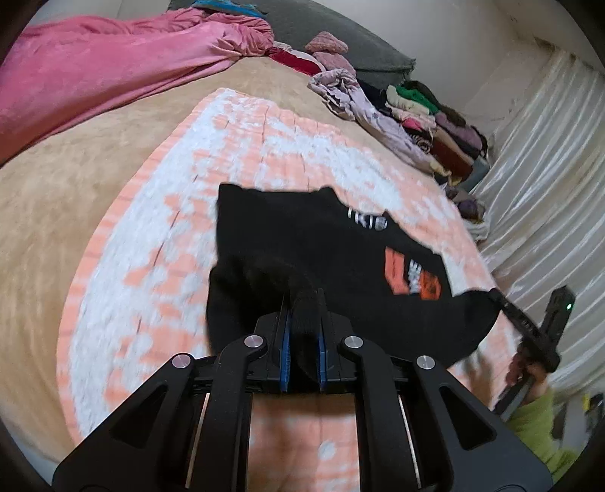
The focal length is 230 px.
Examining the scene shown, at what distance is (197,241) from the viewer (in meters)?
0.211

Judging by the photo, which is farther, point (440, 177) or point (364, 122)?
point (440, 177)

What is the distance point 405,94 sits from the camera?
1.481 m

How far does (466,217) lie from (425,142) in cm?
63.4

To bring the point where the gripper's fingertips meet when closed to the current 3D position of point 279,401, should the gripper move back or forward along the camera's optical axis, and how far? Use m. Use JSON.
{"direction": "forward", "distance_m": 0.027}

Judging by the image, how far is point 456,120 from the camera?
1480mm

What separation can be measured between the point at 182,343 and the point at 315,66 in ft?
5.475

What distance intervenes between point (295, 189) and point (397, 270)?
190mm

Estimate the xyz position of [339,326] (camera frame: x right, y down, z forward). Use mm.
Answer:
(15, 34, 88)

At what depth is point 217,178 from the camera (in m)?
0.276

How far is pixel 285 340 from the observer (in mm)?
79

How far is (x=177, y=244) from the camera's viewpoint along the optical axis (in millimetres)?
199

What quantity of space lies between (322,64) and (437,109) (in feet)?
3.232

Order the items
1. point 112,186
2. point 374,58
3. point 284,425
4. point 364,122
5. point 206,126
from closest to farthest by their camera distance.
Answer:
point 284,425 → point 112,186 → point 206,126 → point 364,122 → point 374,58

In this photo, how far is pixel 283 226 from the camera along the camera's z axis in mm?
242

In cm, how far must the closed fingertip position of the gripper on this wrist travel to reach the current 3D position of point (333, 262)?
12.7

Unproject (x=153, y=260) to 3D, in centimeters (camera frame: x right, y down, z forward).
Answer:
(-13.3, 1.7, 17.6)

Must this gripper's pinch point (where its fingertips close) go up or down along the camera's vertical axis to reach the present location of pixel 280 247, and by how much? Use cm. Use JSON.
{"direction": "up", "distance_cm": 2.8}

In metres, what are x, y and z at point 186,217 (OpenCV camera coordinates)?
(-0.121, -0.025, 0.221)

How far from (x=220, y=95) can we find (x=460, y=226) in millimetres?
869

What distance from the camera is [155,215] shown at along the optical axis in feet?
0.663

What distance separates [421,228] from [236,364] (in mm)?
516

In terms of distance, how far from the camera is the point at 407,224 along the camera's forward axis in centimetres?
45.6

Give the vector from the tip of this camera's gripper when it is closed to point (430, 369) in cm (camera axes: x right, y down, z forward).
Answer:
(4.1, 0.6, -7.4)

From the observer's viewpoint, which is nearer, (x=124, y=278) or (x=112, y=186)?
(x=124, y=278)

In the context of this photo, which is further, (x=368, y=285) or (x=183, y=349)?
(x=368, y=285)

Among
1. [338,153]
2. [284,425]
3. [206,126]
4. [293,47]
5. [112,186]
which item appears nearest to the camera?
[284,425]
